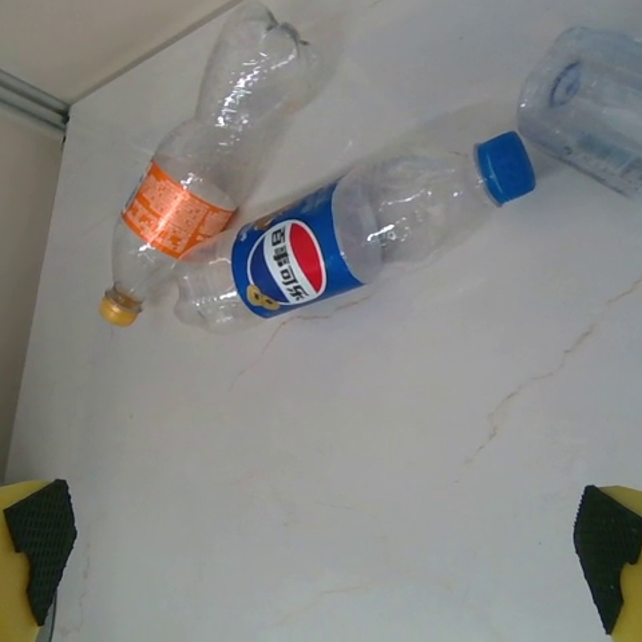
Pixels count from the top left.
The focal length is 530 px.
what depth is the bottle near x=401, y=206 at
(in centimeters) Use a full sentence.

Relative to the camera, the bottle near x=401, y=206 sits at a depth of 27.1 centimeters.

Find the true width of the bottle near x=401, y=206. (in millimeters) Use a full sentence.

Side to side, the width of the bottle near x=401, y=206 is about 57 millimeters.

